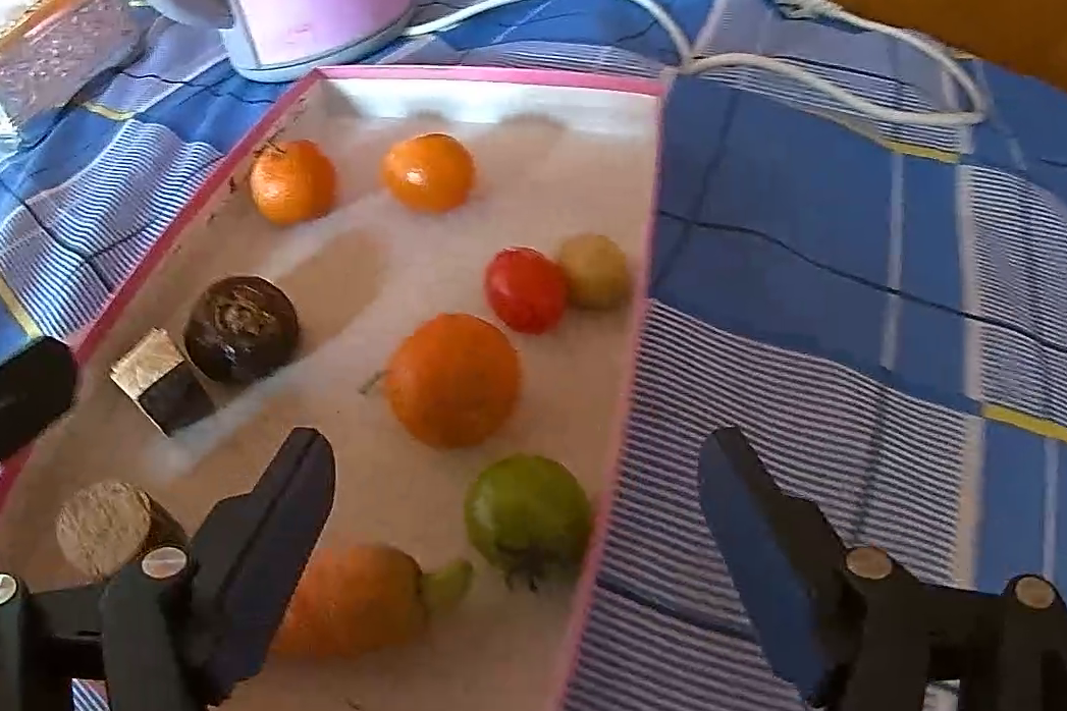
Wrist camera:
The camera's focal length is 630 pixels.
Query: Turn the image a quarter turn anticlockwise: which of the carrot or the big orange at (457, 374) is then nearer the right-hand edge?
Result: The carrot.
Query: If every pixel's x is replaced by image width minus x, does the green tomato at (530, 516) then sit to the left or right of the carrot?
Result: Left.
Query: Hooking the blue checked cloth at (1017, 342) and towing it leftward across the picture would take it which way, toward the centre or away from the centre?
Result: Toward the centre.
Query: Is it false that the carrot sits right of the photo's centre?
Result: Yes.
